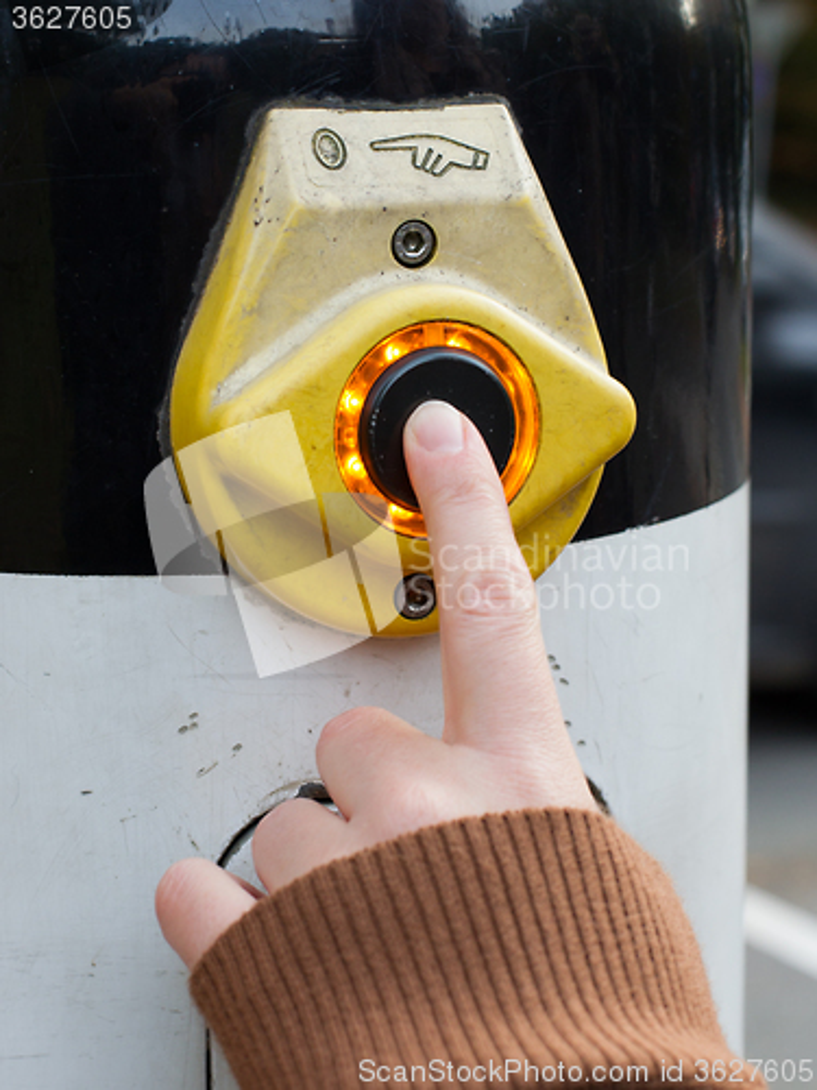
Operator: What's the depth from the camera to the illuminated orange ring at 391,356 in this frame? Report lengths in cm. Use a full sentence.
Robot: The camera sees the illuminated orange ring at 391,356 at a depth of 36.2 cm.
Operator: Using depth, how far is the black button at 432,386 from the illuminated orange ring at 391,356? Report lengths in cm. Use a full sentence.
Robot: The straight-line distance between the black button at 432,386 and the illuminated orange ring at 391,356 is 1.1 cm.
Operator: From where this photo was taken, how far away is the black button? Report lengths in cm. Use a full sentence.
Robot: From the lens, the black button is about 36.1 cm away.
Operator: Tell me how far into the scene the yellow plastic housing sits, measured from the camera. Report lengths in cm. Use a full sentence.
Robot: The yellow plastic housing has a depth from the camera of 36.1 cm.
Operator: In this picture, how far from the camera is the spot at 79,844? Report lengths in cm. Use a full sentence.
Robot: The spot at 79,844 sits 37.8 cm from the camera.
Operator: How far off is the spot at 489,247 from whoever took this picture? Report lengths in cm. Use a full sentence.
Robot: The range from the camera to the spot at 489,247 is 36.9 cm.
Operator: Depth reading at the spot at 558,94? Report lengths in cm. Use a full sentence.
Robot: The spot at 558,94 lies at roughly 37.8 cm from the camera.
